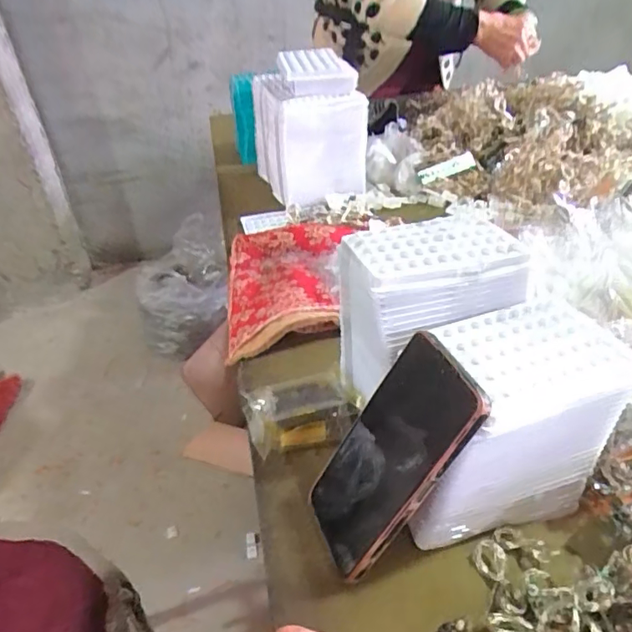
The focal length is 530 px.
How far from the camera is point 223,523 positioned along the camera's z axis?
1.18m

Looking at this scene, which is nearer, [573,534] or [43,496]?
[573,534]

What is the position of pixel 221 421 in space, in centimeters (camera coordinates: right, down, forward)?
(-21.2, 23.8, 119.1)

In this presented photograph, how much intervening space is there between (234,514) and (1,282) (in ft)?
3.83

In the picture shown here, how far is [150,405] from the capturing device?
1464 mm

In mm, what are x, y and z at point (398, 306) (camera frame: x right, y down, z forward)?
(57, -7, 365)

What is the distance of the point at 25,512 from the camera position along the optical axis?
122.3 centimetres

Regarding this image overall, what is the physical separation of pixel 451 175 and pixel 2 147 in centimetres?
138.0

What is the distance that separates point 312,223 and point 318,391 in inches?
12.30

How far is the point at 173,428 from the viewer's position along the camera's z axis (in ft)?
4.63

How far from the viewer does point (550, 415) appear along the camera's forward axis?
32.2 cm

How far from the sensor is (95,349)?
166.8 cm

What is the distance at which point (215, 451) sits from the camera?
108.9cm

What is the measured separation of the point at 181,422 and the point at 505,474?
3.989 ft

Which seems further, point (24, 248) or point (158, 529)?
point (24, 248)

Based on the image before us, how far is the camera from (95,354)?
5.358 ft

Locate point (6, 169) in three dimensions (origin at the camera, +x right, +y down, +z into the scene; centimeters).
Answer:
(-93.6, -44.4, 159.8)

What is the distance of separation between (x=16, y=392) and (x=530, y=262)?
1.48 metres

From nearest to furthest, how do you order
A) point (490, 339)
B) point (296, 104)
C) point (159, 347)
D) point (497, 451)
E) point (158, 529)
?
point (497, 451)
point (490, 339)
point (296, 104)
point (158, 529)
point (159, 347)

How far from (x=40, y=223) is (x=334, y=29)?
1.11m

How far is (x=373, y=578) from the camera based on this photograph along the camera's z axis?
0.36m

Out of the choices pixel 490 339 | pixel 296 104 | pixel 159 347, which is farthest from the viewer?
pixel 159 347

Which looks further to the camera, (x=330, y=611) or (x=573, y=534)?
(x=573, y=534)
